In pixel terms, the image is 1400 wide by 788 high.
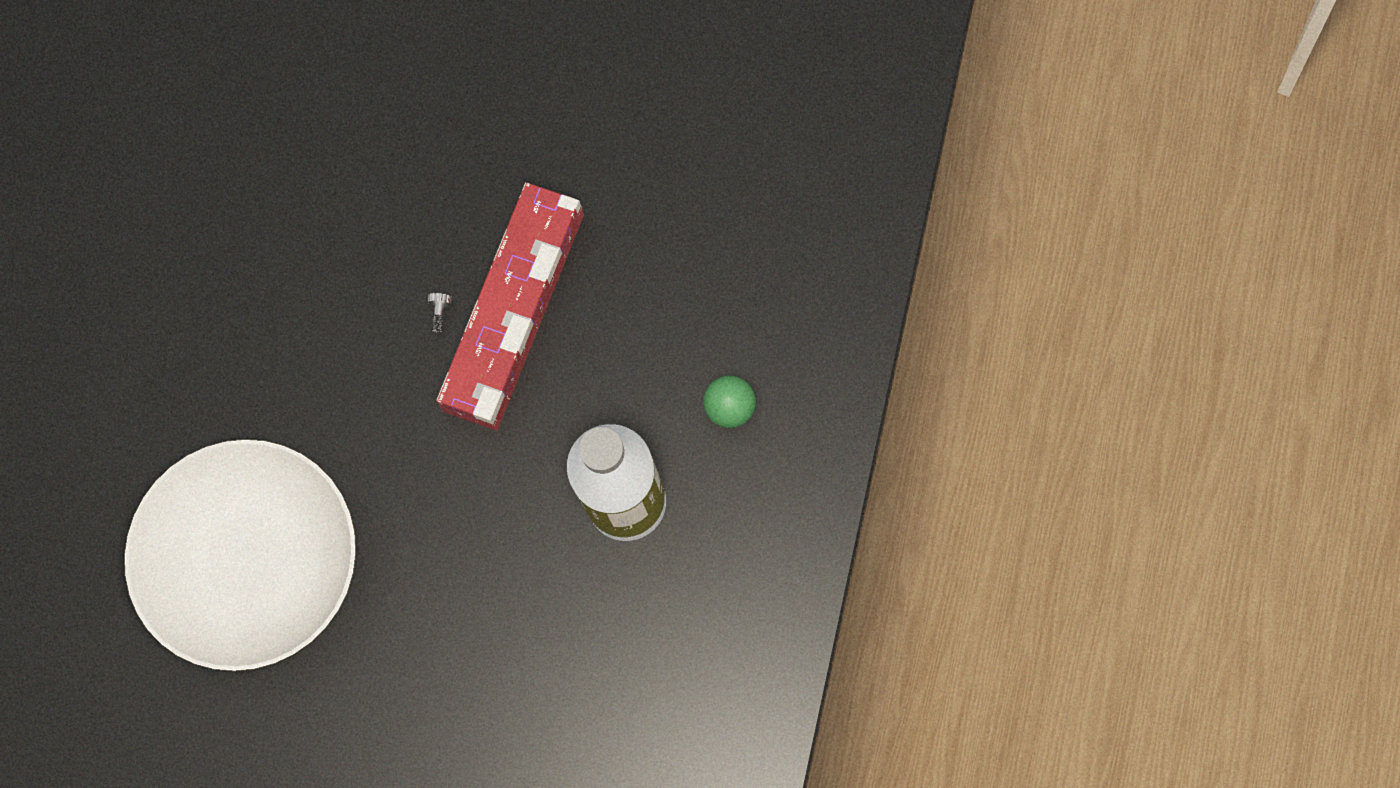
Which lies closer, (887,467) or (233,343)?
(233,343)

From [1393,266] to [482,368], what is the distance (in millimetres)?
1212

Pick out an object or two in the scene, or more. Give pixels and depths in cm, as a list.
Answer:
- box (510, 306): 181.2 cm
- ball (729, 401): 178.0 cm

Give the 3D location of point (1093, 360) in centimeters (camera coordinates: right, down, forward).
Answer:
(42.7, -3.6, 257.9)

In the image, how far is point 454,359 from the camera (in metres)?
1.805

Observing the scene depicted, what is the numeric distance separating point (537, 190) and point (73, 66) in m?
0.407

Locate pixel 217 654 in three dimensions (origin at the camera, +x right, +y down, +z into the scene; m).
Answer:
(-0.359, 0.194, 1.768)

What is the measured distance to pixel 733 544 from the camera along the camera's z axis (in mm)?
1794

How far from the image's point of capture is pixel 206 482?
180.8cm

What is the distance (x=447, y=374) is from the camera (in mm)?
1802

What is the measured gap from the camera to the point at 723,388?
1784mm

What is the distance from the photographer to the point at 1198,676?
249.1cm

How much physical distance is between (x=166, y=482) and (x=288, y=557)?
108 millimetres

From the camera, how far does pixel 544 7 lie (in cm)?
190.9

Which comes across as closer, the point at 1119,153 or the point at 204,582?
the point at 204,582

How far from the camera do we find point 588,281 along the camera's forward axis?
6.073ft

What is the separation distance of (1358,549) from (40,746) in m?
1.398
